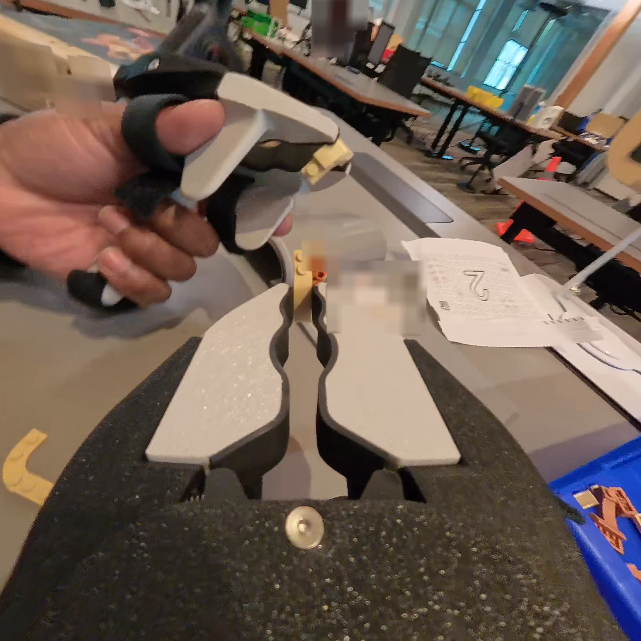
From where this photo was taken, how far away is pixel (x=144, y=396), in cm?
Close to 7.4 cm.
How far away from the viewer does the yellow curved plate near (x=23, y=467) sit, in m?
That's 0.138 m.
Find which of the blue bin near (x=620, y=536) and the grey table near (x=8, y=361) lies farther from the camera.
The blue bin is the more distant one.
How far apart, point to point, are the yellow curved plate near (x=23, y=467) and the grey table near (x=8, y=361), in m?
roughly 0.065 m
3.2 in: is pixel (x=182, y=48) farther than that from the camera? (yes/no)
Yes
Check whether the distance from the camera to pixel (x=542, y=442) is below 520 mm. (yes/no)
Yes
